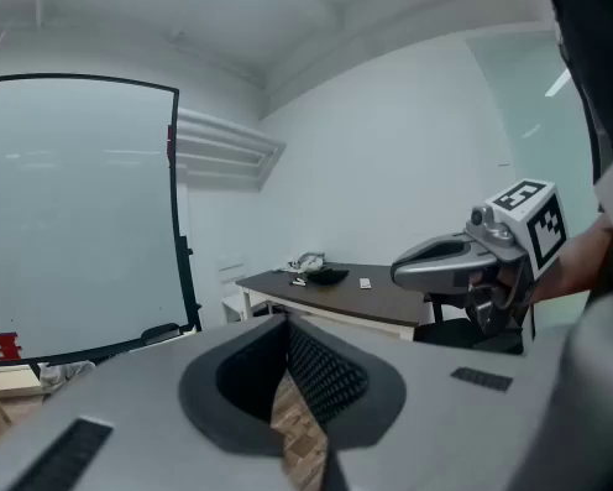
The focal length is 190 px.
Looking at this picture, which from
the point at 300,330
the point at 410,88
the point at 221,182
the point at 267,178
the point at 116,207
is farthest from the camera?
the point at 267,178

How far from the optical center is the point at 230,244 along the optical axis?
202.0 cm

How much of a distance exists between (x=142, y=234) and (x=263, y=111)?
2358 mm

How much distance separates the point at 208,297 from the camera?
1.82 metres

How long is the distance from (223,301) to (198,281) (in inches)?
14.76

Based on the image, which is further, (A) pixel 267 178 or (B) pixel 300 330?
(A) pixel 267 178

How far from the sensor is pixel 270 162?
2106mm

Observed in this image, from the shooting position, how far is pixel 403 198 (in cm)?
134.4

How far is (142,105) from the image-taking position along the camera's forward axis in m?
0.40

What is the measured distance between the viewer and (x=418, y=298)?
0.87m

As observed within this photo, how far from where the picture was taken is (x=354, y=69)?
130.1 cm

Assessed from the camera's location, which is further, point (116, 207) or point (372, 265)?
point (372, 265)

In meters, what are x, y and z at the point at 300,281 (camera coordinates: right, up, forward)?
(-0.038, -0.259, 1.341)

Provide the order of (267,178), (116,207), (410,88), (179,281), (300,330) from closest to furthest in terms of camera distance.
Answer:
(300,330)
(116,207)
(179,281)
(410,88)
(267,178)

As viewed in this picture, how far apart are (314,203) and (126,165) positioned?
1577mm

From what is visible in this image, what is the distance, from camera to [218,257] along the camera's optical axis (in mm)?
1899

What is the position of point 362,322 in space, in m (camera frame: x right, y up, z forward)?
(0.262, -0.354, 0.838)

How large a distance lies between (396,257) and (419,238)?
23.9 centimetres

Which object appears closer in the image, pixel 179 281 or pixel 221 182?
pixel 179 281

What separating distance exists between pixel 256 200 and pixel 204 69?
177.0cm

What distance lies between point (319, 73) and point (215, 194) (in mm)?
1755

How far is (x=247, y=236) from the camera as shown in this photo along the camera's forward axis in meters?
2.19

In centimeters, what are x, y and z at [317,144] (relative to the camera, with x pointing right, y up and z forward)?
(12.3, 99.9, 169.3)
